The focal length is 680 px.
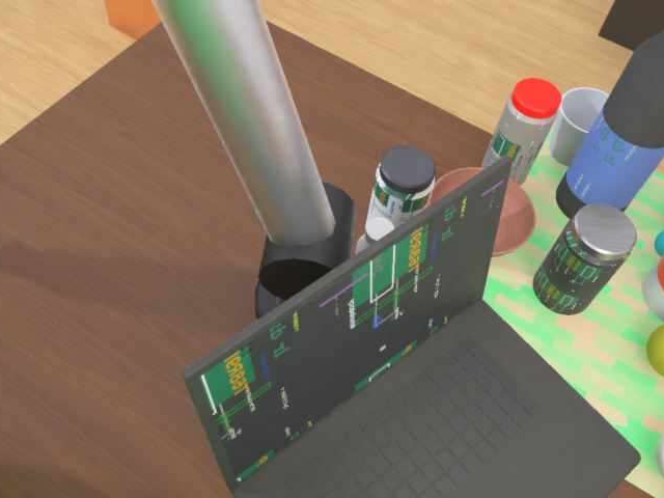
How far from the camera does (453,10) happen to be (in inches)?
101.58

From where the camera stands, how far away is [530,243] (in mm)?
858

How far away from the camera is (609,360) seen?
776 millimetres

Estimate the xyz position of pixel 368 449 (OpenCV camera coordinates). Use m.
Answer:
(0.038, 0.204, 0.686)

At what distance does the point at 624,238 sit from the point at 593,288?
0.072 meters

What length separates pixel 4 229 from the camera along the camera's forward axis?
2.668ft

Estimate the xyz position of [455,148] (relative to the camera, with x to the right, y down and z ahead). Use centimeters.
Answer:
(17.2, -13.9, 93.8)

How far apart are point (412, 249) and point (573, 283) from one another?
9.51 inches

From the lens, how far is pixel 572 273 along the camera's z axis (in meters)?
0.734

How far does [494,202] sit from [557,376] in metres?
0.224

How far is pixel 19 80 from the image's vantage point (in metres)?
2.222

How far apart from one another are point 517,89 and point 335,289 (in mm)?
390

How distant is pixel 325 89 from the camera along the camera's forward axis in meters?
0.982

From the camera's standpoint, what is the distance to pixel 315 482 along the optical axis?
0.665 meters

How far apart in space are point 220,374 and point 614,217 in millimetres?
452

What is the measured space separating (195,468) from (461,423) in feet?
0.907

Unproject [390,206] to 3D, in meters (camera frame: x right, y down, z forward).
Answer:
(0.064, -0.046, 0.740)

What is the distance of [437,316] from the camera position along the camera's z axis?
73.6 centimetres
